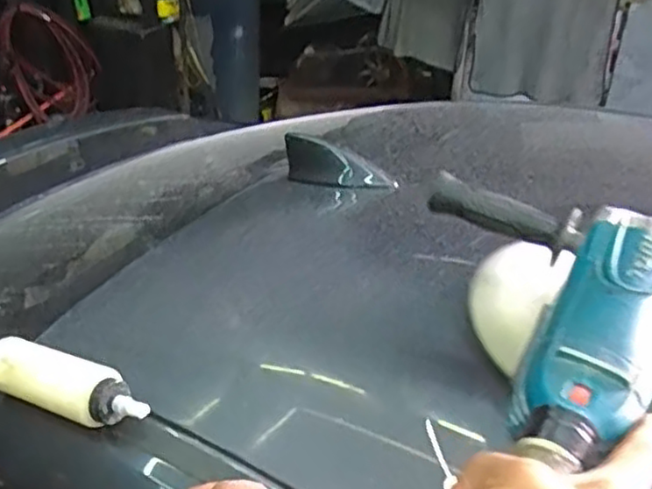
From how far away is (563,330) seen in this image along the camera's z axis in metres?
0.44

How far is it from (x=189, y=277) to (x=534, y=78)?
2.11 m

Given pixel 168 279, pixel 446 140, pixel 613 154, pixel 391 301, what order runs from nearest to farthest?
pixel 391 301 → pixel 168 279 → pixel 613 154 → pixel 446 140

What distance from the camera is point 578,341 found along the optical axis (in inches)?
16.84

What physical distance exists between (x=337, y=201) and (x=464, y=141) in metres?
0.29

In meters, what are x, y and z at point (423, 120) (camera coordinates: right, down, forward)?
(0.176, -0.225, 1.267)

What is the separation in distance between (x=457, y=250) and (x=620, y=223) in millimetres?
250

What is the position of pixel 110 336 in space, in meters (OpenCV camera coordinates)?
(-0.229, 0.098, 0.700)

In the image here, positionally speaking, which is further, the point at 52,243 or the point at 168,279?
the point at 52,243

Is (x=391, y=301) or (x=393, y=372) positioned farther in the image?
(x=391, y=301)

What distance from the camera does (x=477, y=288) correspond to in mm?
675

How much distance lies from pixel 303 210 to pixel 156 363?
336 mm

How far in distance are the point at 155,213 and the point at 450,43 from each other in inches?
79.32

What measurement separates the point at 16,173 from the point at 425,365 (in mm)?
1862

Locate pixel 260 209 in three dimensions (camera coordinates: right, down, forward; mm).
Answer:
(-92, -48, 943)

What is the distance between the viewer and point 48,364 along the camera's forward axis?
0.61 metres

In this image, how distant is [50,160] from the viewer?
2116mm

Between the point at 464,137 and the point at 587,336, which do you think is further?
the point at 464,137

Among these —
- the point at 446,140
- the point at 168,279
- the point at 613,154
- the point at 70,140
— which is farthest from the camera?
the point at 70,140

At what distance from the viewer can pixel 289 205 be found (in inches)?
36.93

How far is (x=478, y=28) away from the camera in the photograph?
2.67 meters

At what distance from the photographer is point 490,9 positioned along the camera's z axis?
2.60 metres

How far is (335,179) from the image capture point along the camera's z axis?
3.257 feet
